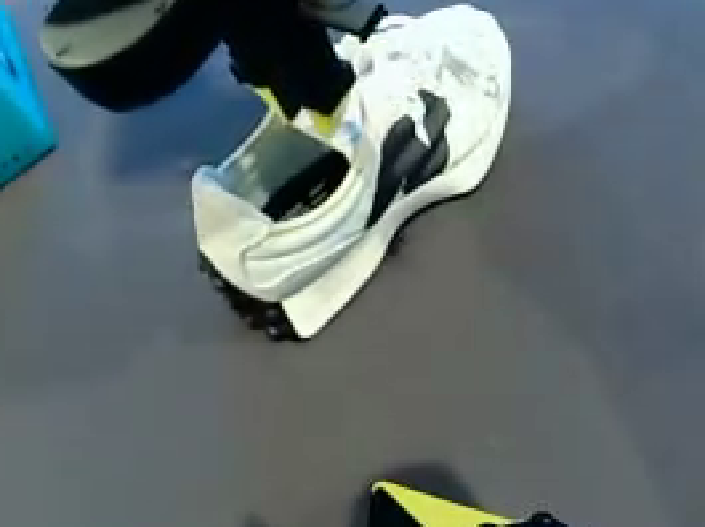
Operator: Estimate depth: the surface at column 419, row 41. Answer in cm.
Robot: 35.3cm
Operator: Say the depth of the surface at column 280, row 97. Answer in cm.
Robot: 28.2cm
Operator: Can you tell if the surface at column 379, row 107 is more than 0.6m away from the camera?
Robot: no
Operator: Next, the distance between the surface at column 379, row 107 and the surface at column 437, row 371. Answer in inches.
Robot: 6.2in
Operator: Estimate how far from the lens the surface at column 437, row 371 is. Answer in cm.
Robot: 33.5cm
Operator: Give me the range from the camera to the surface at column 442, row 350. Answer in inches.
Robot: 13.4in
